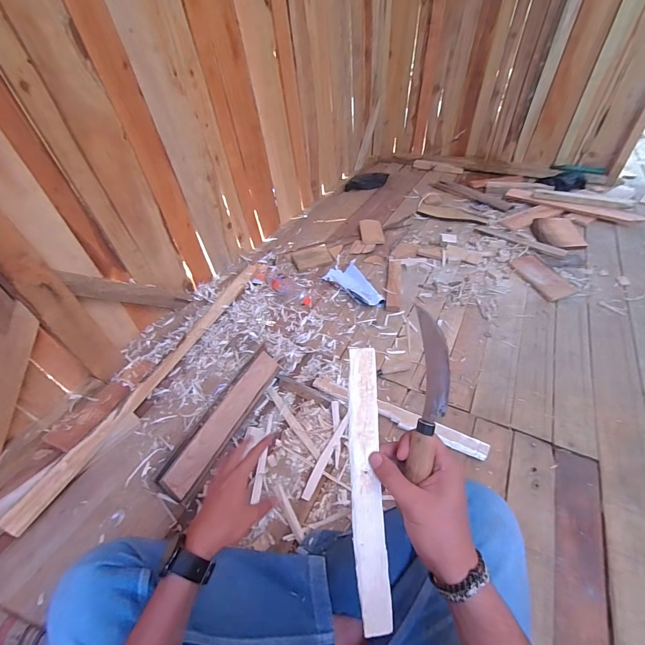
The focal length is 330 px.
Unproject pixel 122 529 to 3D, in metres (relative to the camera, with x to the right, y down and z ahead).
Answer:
(-0.416, 0.430, 0.679)

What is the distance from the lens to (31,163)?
676 millimetres

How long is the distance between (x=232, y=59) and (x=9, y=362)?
3.505 ft

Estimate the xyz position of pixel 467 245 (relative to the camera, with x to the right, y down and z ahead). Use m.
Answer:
(0.607, -0.322, 1.366)

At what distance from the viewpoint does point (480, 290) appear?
1.177m

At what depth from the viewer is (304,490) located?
712 millimetres

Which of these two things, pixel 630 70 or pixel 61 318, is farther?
pixel 630 70

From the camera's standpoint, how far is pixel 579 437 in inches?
30.58

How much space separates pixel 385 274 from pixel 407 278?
83mm

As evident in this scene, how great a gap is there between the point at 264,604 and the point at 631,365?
3.566ft

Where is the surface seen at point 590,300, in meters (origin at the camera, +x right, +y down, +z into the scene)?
(0.913, -0.073, 1.110)

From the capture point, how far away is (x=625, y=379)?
891 millimetres

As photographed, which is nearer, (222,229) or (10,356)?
(10,356)

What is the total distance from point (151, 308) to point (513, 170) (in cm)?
205.2

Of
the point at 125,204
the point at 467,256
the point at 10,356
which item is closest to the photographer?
the point at 10,356

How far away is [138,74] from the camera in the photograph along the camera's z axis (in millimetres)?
806

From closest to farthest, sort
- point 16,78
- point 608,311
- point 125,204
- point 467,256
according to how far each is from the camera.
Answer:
point 16,78, point 125,204, point 608,311, point 467,256

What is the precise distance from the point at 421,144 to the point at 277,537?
2263 millimetres

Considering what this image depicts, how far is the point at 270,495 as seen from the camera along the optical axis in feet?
2.312

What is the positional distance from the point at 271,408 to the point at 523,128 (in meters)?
2.031

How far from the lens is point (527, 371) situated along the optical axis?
92.9cm

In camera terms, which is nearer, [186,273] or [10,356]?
[10,356]

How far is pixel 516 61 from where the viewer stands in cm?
165.1
